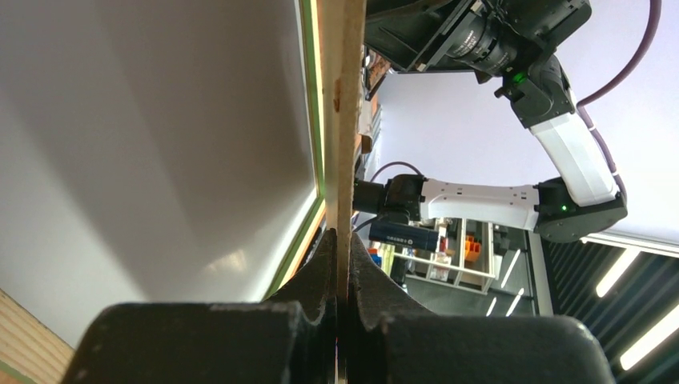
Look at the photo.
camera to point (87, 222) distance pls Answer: 165mm
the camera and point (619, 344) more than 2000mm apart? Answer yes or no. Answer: yes
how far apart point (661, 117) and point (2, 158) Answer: 993mm
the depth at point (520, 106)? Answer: 425mm
